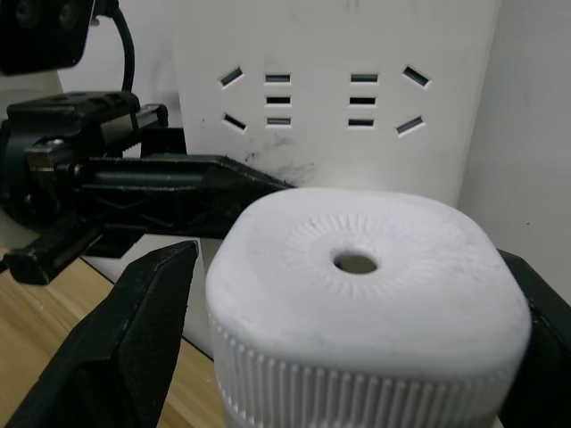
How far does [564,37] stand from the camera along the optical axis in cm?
11.4

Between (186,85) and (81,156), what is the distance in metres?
0.04

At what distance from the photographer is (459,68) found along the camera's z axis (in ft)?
0.28

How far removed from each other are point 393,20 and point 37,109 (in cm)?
10.6

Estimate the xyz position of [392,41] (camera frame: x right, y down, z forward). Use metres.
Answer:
(0.027, -0.043, 0.086)

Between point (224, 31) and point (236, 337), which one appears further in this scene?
point (224, 31)

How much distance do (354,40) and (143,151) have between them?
107 mm

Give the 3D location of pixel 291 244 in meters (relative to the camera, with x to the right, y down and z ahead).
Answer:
(0.001, 0.006, 0.072)

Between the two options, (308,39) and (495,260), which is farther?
(308,39)

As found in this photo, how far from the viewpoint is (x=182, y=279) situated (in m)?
0.08

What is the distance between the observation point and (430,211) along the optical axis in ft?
0.26

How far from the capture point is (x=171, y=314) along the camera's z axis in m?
0.08

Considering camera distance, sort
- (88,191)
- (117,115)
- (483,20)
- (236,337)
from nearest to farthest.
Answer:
(236,337), (483,20), (88,191), (117,115)

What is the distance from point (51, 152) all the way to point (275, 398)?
93mm

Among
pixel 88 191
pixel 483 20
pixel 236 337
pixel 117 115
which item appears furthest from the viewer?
pixel 117 115

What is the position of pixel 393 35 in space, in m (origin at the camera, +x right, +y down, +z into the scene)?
(0.027, -0.045, 0.086)

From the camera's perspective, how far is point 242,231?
77 mm

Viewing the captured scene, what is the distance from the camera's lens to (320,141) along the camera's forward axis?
3.96 inches

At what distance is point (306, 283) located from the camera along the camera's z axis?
64 millimetres

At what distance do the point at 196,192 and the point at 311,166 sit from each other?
34 millimetres

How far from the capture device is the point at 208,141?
0.11 m

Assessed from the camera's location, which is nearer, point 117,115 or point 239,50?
point 239,50
